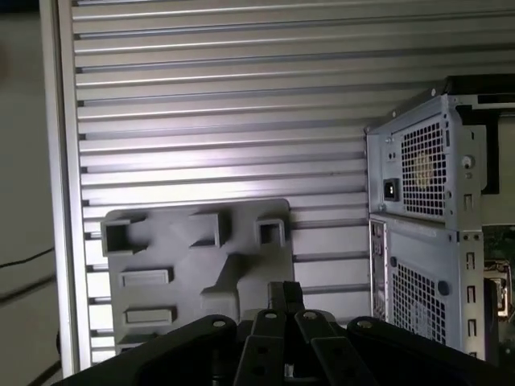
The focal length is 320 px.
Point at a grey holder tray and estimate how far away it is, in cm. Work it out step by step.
Location: (187, 263)
Endpoints: (110, 281), (292, 268)
Span in pixels = √((292 − 110)² + (281 − 268)²) = 182 px
True span ≈ 21.4 cm
Depth = focal length × true span / span in pixels = 320 × 21.4 / 182 = 37.6 cm
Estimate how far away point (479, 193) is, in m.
0.205
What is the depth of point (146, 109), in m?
0.375
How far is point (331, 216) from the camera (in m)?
0.374
